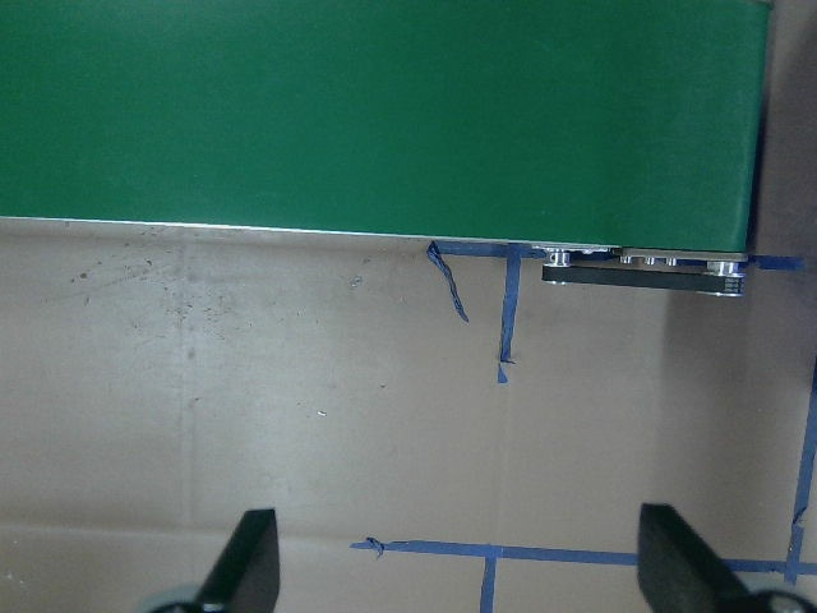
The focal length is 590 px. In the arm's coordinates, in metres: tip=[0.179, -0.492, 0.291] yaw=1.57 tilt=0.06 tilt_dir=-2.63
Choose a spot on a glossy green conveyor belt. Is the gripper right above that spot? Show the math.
Glossy green conveyor belt: at (585, 121)
Spot straight below the gripper: (440, 359)
Error right in the image: about 0.091 m
Error up in the image: about 0.158 m
Image right, in the arm's axes = (cos(yaw), sin(yaw)) = (cos(1.57), sin(1.57)) = (0.001, 1.000)
Image up, in the arm's axes = (-sin(yaw), cos(yaw)) = (-1.000, 0.001)
Move = error right * image right + error up * image up = 0.091 * (0.001, 1.000) + 0.158 * (-1.000, 0.001) = (-0.158, 0.091) m
Target = tip + move = (0.179, -0.492) + (-0.158, 0.091) = (0.021, -0.401) m
Distance to move = sqrt((-0.158)^2 + 0.091^2) = 0.182 m
Lined up (within 0.02 m)? 0.182 >= 0.02, so no
